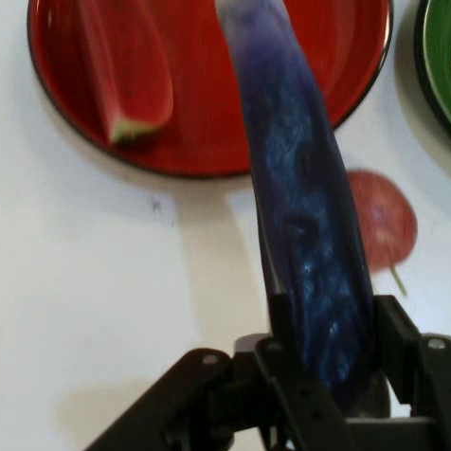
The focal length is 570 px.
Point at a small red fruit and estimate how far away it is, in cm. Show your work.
Position in the image: (390, 222)
Edge pixels: (376, 172), (397, 264)
Apparent span = sqrt((397 - 376)**2 + (264 - 172)**2) = 94 px
True span ~ 5.5 cm
Distance from the camera = focal length * true span / apparent span = 570 * 5.5 / 94 = 33.4 cm
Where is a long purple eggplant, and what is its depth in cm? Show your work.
Position in the image: (298, 200)
Edge pixels: (256, 210), (351, 193)
Apparent span = sqrt((351 - 256)**2 + (210 - 193)**2) = 97 px
True span ~ 3.0 cm
Distance from the camera = focal length * true span / apparent span = 570 * 3.0 / 97 = 17.6 cm
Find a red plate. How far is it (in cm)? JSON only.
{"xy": [209, 143], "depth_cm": 39.1}
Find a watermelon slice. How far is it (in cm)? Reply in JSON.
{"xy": [126, 65], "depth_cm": 34.4}
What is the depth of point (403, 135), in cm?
39.4
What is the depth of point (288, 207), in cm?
17.8
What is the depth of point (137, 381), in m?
0.362
